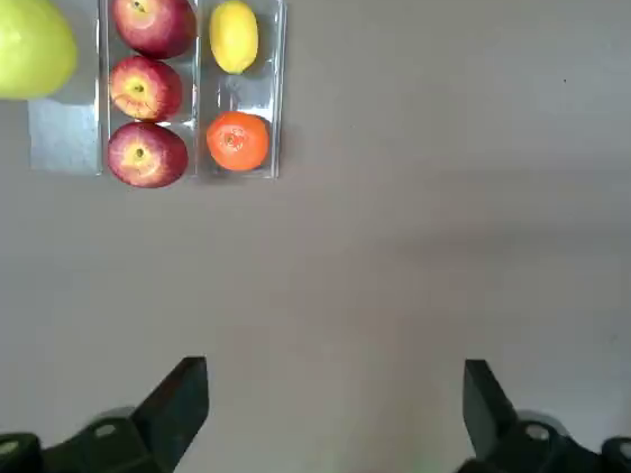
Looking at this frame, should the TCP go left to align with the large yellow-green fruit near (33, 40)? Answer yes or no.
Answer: Yes.
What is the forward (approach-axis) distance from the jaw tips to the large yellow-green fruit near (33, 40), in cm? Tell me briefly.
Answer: 25.2 cm in the pointing direction.
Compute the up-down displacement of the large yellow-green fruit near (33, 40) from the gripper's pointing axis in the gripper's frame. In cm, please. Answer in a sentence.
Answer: Go 18.5 cm up.
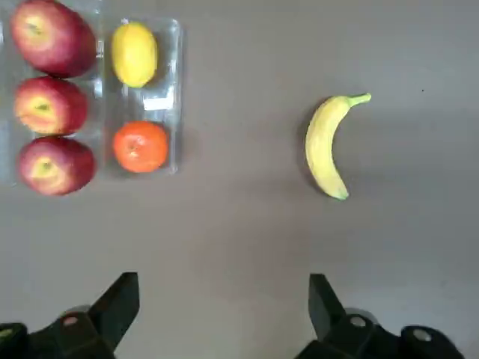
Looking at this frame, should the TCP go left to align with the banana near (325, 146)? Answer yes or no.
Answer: No.
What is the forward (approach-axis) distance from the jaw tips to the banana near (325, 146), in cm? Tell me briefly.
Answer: 30.6 cm in the pointing direction.
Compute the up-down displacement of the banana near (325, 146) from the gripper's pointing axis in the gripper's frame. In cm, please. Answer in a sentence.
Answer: Go 7.1 cm up.
